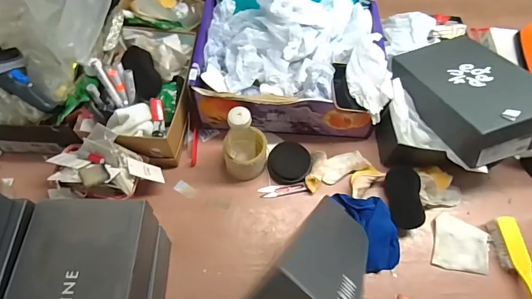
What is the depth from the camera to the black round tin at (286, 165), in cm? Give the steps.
Edge pixels: (266, 162), (311, 162)
Real span across the view ≈ 9.7 cm
Apparent span = 311 - 266 = 45 px
Focal length ≈ 340 px
Depth = focal length * real span / apparent span = 340 * 9.7 / 45 = 73.3 cm
